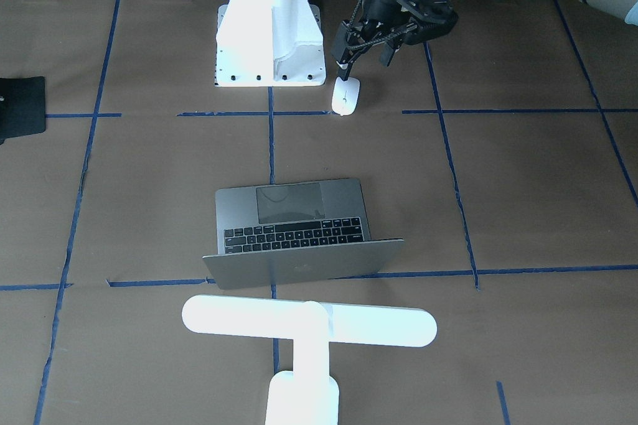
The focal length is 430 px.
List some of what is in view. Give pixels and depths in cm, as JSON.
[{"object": "black mouse pad", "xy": [12, 107], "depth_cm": 97.0}, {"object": "grey open laptop", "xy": [251, 242], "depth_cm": 85.2}, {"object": "white desk lamp", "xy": [302, 409], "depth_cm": 42.3}]
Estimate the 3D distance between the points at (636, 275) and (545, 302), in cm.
21.3
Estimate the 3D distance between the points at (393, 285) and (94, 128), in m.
0.734
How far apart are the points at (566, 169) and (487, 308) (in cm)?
39.8
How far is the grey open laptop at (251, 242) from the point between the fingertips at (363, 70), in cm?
38.1
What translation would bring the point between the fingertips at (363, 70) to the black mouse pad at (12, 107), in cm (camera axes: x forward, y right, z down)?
24.1, -75.9, -0.4
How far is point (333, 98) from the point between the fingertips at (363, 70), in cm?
27.4
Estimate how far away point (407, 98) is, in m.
1.029
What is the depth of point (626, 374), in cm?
78.8
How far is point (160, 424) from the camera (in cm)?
72.5
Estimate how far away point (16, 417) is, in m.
0.721
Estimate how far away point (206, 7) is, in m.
1.129
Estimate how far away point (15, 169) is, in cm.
91.1
